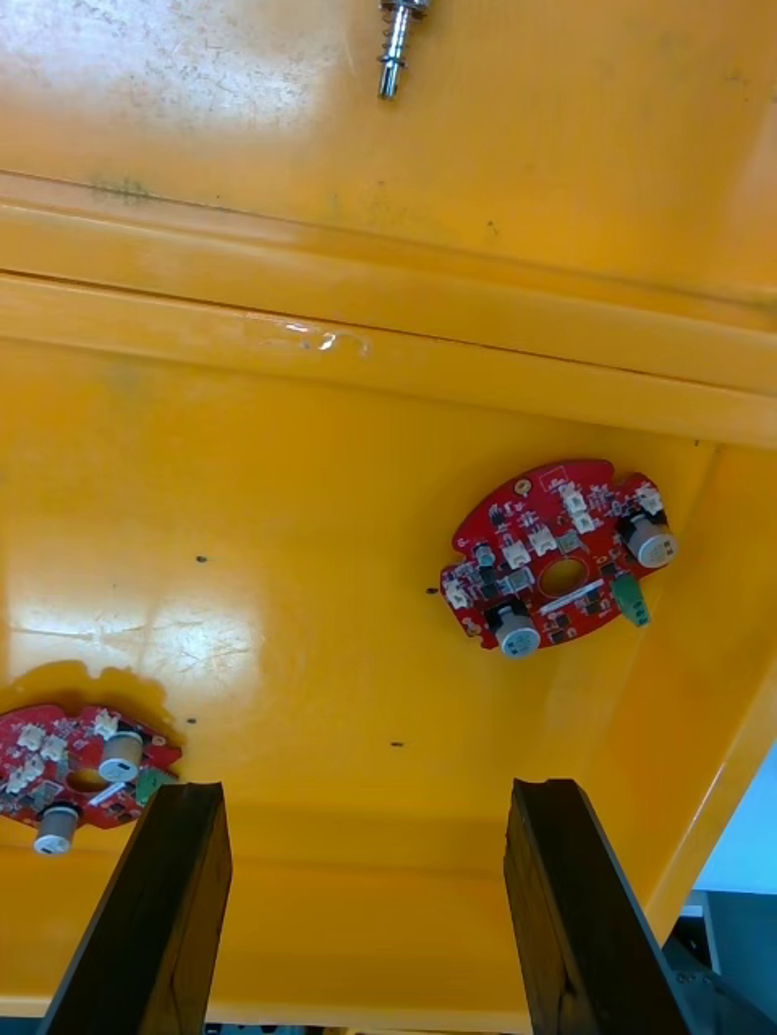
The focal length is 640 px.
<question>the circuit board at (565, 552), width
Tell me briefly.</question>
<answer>Something like 0.087 metres.</answer>
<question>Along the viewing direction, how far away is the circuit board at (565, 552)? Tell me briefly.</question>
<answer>Looks like 0.249 metres.</answer>
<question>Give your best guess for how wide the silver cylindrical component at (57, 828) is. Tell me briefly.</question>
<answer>About 0.016 metres across.</answer>
